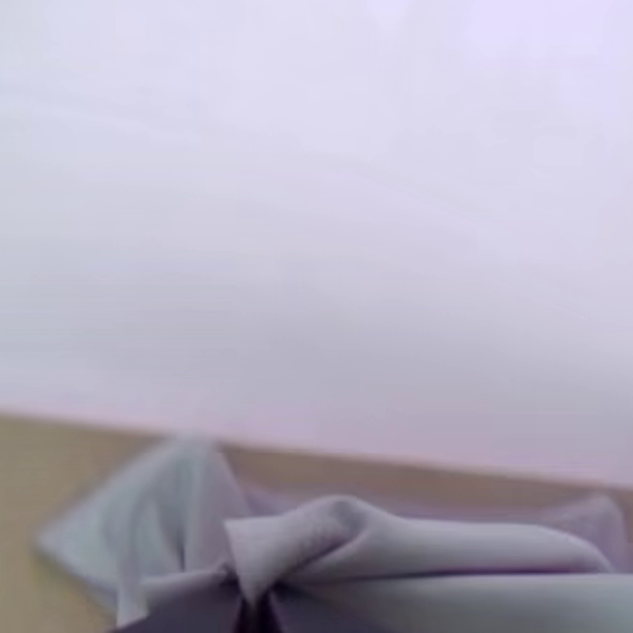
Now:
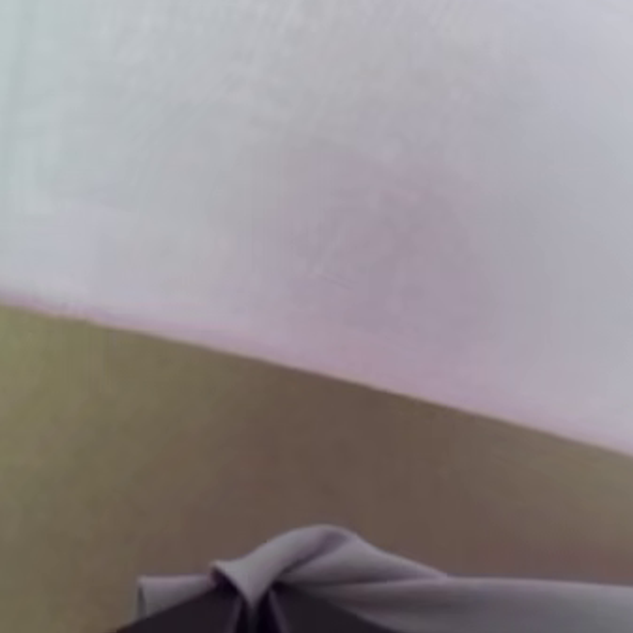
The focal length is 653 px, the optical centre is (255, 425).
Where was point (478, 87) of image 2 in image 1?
[126, 308]
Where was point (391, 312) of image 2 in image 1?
[122, 397]
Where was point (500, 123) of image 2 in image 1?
[139, 318]
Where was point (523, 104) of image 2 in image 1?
[145, 309]
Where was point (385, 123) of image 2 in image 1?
[98, 327]
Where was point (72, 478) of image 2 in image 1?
[4, 462]
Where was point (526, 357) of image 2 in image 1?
[192, 408]
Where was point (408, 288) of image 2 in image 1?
[125, 386]
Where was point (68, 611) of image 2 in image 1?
[6, 498]
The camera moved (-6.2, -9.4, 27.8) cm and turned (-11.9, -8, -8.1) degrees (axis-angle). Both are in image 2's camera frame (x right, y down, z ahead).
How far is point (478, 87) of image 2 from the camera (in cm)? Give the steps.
In image 1: (126, 308)
Lens distortion: too large to triangulate
Depth ≈ 13.1 cm
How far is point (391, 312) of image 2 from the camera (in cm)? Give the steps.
In image 1: (122, 397)
Lens distortion: small
With the camera's turn undone = (122, 397) rotated by (11.9, 8, 8.1) degrees = (227, 247)
Disparity in x = 227 - 391 = -164 px
Pixels from centre = 227 - 255 = -28 px
Depth = (focal length * move right - pixels from centre * move ahead) / disparity = (653 * (-6.2) - (-28) * 27.8) / (-164) = (-4048.6 - (-778.4)) / (-164) = -3270.2 / (-164) = 19.9 cm
